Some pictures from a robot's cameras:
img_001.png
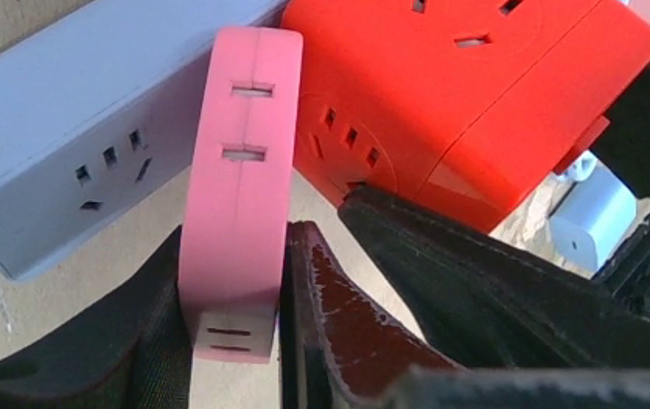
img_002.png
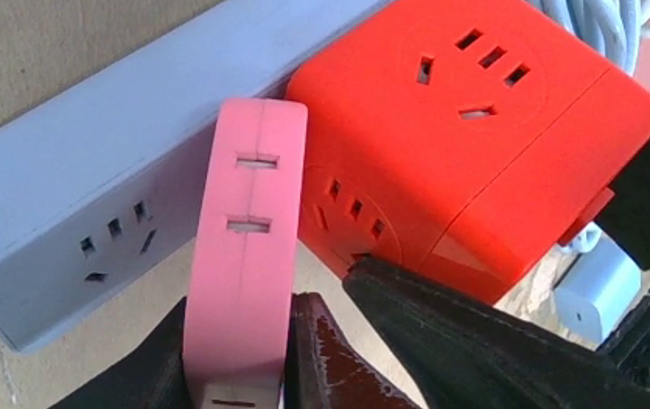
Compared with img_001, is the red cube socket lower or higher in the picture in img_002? lower
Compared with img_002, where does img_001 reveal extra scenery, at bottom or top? bottom
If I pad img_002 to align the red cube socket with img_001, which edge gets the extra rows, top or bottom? bottom
